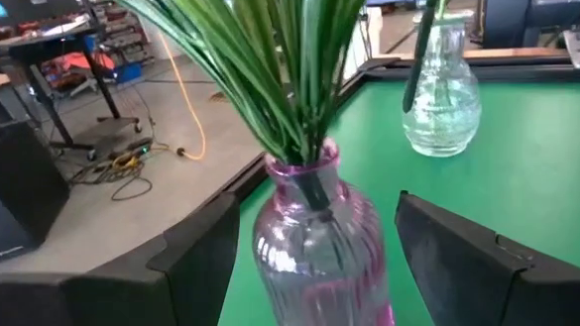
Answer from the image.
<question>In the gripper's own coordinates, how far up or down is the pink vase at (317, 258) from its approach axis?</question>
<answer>Move the gripper 29 millimeters down.</answer>
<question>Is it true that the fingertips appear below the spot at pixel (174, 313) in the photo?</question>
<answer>No.</answer>
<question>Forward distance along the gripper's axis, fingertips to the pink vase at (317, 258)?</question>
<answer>The pink vase at (317, 258) is 9 millimeters ahead.</answer>
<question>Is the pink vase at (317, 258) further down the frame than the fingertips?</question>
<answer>Yes.</answer>
